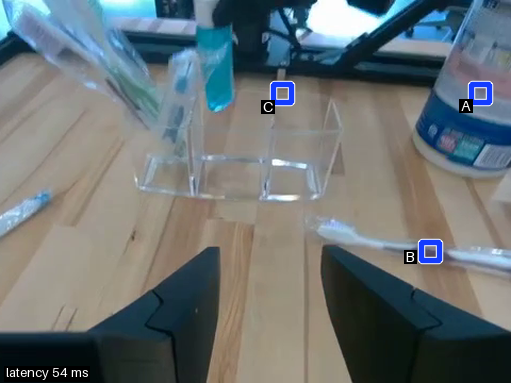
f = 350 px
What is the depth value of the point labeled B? 288 mm
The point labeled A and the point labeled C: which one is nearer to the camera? The point labeled A
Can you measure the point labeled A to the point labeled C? 236 mm
